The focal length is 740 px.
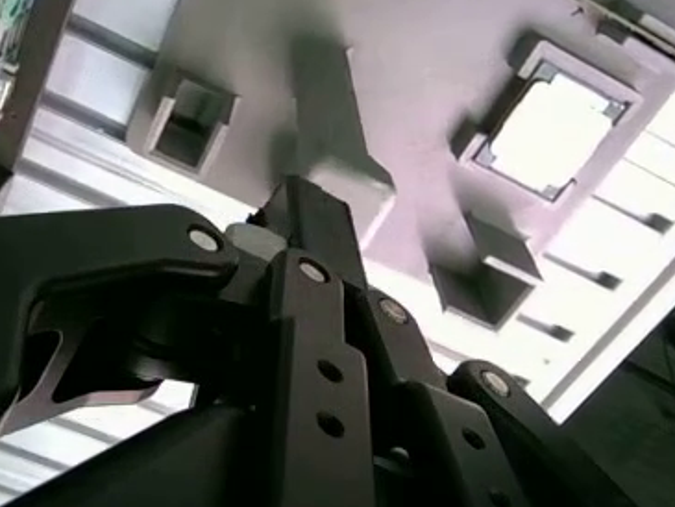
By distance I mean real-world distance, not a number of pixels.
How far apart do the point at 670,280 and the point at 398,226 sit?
155 mm

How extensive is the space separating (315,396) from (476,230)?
292mm

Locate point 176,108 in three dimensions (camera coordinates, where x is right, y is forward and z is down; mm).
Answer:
(-74, 330, -66)

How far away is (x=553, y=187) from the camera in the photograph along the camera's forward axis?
14.23 inches

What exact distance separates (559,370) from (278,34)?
0.844 ft

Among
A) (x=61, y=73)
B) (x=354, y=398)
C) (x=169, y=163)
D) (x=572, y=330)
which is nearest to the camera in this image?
(x=354, y=398)

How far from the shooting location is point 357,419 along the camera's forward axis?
0.090 meters

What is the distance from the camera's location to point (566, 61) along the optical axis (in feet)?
1.089

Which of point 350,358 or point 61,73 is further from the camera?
point 61,73

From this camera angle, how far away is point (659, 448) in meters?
1.638

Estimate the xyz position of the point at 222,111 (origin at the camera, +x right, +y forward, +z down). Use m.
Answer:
(-0.051, 0.319, -0.062)

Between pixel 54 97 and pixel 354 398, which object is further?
pixel 54 97

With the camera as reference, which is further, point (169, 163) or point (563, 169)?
point (563, 169)

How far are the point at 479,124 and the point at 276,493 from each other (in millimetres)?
307

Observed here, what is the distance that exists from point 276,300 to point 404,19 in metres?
0.249

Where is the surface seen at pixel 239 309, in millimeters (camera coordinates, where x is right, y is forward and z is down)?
(-15, 113, 9)

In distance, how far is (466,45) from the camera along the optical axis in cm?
33.7

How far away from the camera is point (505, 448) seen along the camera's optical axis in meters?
0.115

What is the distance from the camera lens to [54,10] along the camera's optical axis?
30.3 centimetres

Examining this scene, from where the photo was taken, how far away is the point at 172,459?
3.06 inches

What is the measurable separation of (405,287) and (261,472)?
33.5 centimetres

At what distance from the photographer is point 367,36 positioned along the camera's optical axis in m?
0.331

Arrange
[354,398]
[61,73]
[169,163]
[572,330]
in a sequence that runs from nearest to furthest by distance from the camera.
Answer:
[354,398] → [169,163] → [61,73] → [572,330]
